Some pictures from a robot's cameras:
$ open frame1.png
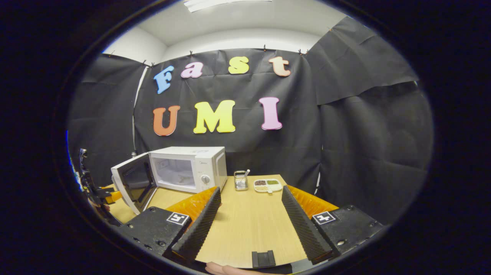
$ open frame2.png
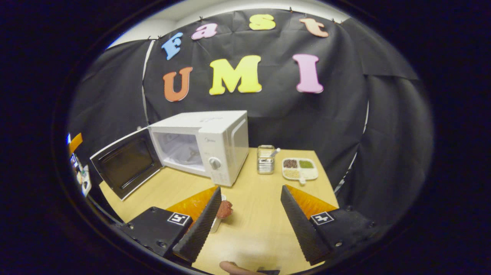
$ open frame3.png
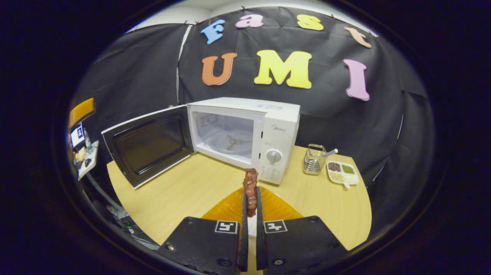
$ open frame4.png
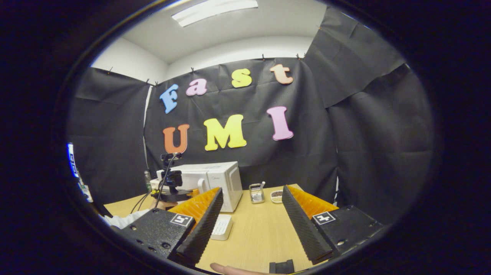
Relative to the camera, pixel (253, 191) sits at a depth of 67.2 cm.
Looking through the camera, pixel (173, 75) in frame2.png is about 69.4 cm away.
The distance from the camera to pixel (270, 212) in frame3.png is 8.7 cm.
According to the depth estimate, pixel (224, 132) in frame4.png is 100.9 cm from the camera.
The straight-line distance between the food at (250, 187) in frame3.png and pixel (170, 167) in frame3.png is 45.2 cm.
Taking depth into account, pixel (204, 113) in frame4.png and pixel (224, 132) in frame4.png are 28.5 cm apart.
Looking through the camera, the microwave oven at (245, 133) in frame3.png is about 68.7 cm away.
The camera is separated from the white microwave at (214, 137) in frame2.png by 34.7 cm.
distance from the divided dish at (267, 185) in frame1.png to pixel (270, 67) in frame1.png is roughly 112.5 cm
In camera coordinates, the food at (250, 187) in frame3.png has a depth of 13.2 cm.
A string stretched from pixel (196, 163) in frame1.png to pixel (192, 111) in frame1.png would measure 66.6 cm.
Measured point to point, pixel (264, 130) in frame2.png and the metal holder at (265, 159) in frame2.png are 29.5 cm apart.
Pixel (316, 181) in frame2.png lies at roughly 41.9 cm from the camera.
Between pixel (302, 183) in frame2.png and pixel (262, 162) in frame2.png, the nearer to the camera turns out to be pixel (302, 183) in frame2.png.
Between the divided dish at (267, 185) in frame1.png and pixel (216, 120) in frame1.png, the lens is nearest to the divided dish at (267, 185) in frame1.png.
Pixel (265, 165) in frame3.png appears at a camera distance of 36.3 cm.
